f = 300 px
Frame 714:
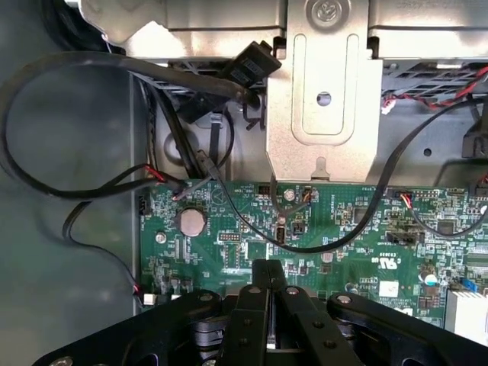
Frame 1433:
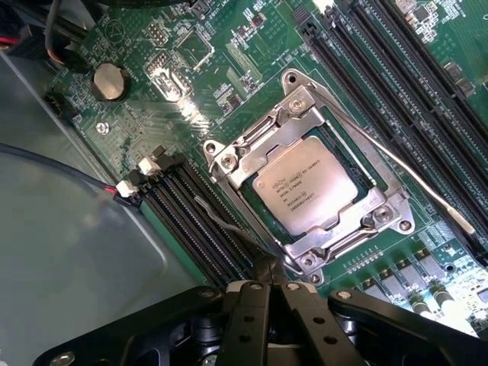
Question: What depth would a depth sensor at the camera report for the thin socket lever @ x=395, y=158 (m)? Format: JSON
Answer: {"answer_m": 0.144}

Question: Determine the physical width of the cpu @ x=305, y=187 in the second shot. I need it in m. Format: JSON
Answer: {"answer_m": 0.043}

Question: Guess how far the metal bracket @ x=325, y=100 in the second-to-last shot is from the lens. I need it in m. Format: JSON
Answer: {"answer_m": 0.129}

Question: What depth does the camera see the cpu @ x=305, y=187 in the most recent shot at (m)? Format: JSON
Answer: {"answer_m": 0.154}

